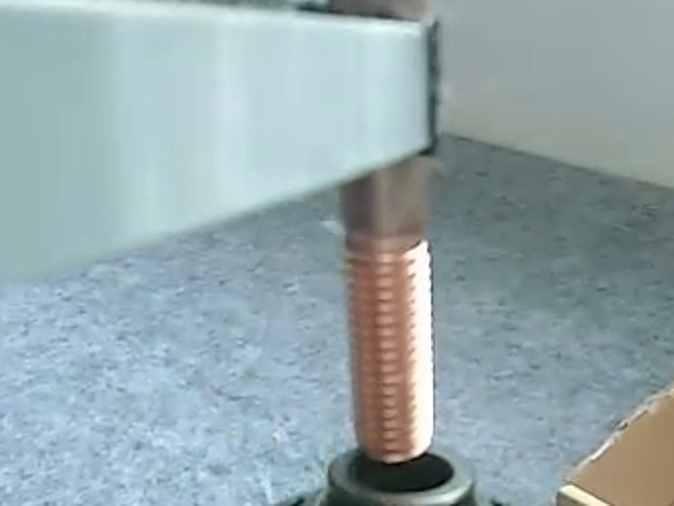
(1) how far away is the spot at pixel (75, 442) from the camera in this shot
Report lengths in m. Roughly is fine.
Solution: I'd estimate 0.37m.
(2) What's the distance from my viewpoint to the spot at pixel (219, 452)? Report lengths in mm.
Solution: Around 354mm.
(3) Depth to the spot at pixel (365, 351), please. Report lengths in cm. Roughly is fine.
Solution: Close to 11cm.
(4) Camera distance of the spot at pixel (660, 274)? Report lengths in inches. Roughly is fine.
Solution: Depth: 17in.
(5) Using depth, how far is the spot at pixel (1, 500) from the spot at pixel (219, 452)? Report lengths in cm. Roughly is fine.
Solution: Roughly 8cm in a straight line.
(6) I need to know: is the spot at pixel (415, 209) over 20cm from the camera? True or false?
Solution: False
